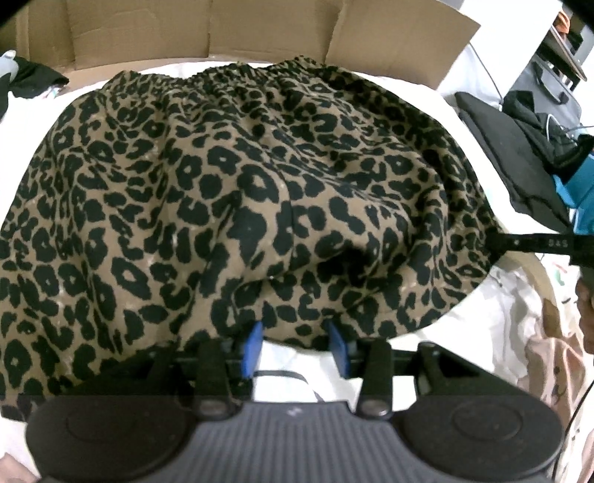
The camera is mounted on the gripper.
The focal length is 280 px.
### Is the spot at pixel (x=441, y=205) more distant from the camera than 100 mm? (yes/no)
yes

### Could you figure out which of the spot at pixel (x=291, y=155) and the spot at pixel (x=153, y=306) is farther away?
the spot at pixel (x=291, y=155)

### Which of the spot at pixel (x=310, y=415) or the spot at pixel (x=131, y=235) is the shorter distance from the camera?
the spot at pixel (x=310, y=415)

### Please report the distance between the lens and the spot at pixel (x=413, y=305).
178 mm

